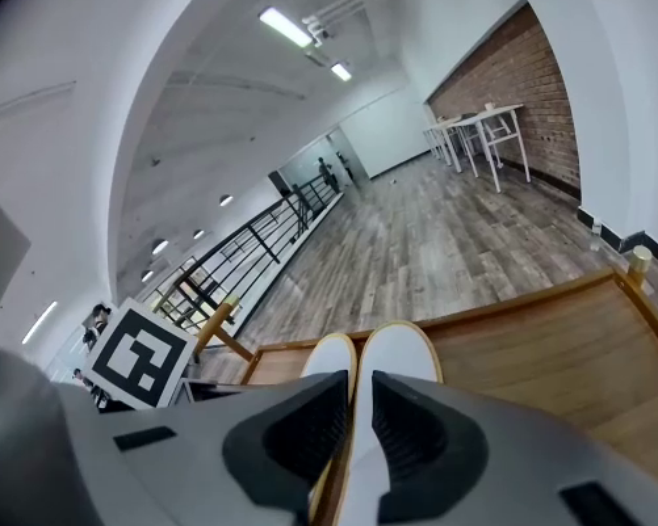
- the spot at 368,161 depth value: 5.26 m
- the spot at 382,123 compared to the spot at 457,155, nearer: the spot at 457,155
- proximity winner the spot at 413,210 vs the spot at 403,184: the spot at 413,210
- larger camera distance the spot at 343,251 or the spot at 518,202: the spot at 343,251
